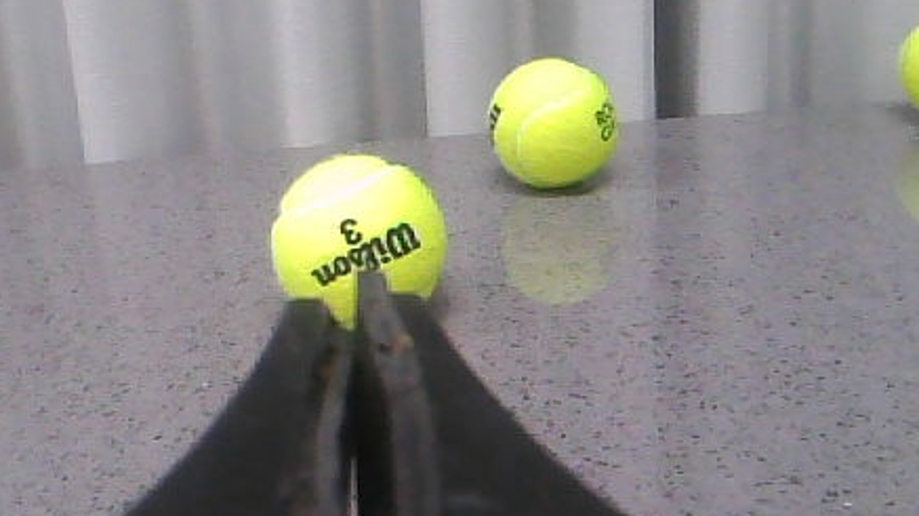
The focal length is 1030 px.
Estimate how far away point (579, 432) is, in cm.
31.7
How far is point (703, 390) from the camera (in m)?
0.335
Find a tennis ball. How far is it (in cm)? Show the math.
Position in the image: (358, 211)
Opposite edges: (277, 268), (438, 202)
Size in pixels = √((438 - 277)² + (268 - 202)²) = 174 px
Real size ≈ 6.6 cm
Distance = focal length · real size / size in pixels = 1030 · 6.6 / 174 = 39.1 cm
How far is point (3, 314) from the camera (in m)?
0.450
